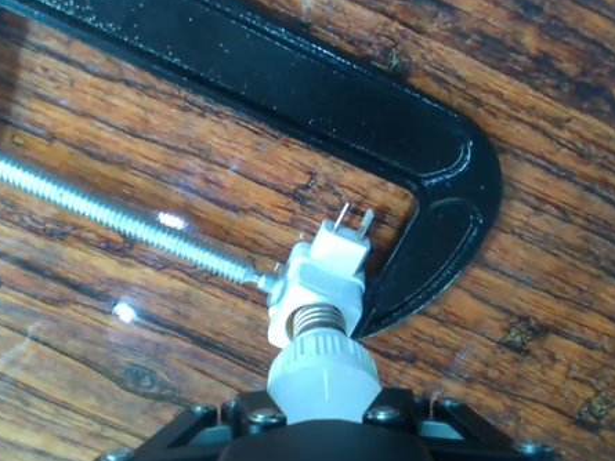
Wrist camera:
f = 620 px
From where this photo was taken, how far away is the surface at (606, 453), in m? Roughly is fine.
Approx. 0.40 m

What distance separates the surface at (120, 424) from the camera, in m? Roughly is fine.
Approx. 0.42 m

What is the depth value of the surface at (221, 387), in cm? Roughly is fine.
Approx. 40 cm

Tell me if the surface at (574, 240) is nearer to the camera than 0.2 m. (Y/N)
N

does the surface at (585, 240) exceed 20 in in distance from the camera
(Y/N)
N

